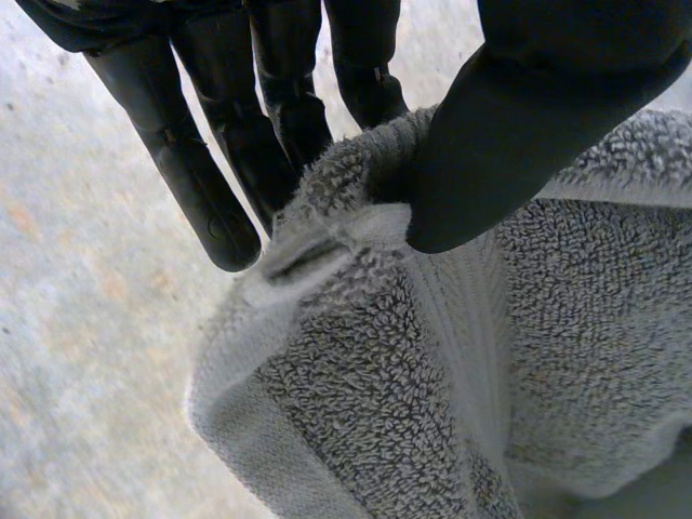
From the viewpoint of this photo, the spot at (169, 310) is 23.9 in away.
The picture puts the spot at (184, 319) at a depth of 24.0 in.
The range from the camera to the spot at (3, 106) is 24.0 in.
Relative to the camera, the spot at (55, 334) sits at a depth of 22.6 in.
